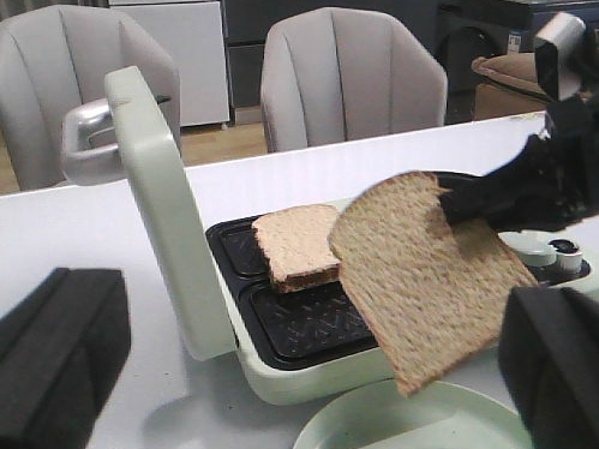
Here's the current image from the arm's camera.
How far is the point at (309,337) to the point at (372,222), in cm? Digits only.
11.4
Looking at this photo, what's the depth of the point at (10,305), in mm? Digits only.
625
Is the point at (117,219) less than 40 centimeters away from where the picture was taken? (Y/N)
N
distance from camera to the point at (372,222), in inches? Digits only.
16.1
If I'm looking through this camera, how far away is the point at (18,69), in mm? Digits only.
1517
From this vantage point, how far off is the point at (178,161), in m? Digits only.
0.331
